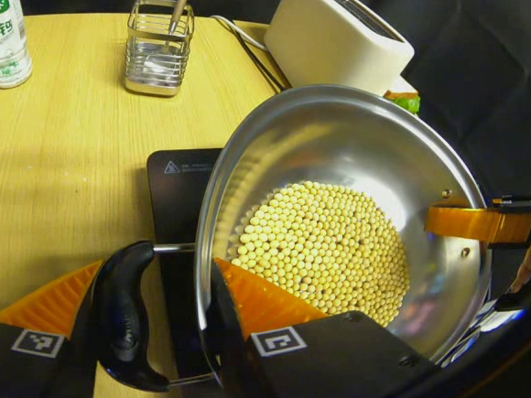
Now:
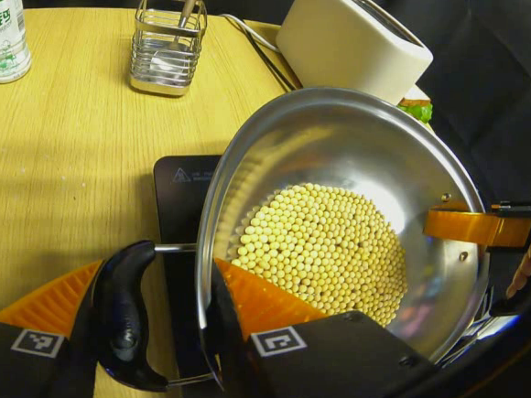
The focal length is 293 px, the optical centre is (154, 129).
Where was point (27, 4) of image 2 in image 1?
[26, 12]
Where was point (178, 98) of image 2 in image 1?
[170, 98]
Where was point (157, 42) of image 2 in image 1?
[150, 45]
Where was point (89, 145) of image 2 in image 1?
[88, 143]
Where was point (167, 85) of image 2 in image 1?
[159, 86]
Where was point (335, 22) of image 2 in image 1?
[319, 21]
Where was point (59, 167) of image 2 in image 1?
[61, 165]
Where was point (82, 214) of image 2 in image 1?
[83, 214]
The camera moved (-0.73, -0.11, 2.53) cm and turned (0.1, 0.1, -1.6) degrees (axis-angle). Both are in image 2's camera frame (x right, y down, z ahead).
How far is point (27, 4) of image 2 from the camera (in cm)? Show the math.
Match in image 1: (26, 12)
Lens distortion: too large to triangulate
Depth ~ 52.4 cm
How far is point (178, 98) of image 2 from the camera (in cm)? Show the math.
Match in image 1: (170, 98)
Lens distortion: small
With the camera's turn undone = (170, 98) rotated by (-0.1, -0.1, 1.6) degrees = (170, 99)
Shift in x = 170 - 178 = -8 px, too small to triangulate
Depth ~ 34.8 cm
